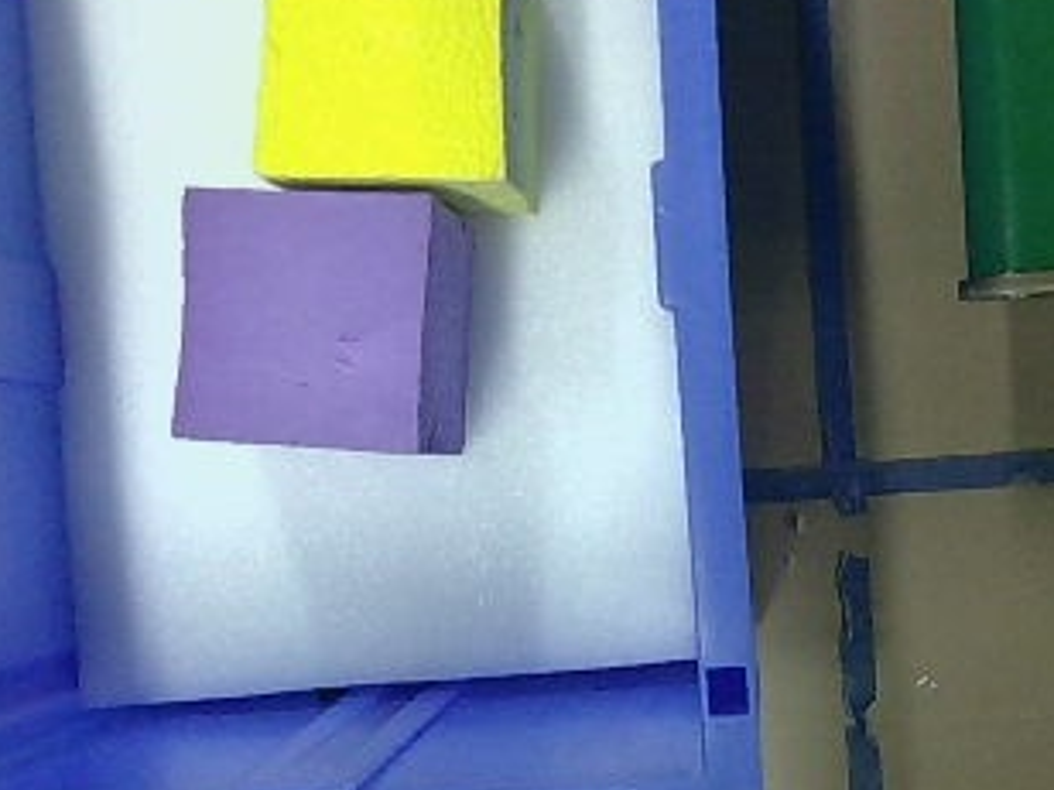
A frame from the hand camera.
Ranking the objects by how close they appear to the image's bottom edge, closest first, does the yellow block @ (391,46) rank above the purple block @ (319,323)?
No.
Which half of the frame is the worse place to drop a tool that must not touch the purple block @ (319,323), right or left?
Left.
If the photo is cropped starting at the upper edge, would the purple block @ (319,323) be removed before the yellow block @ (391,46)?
No.
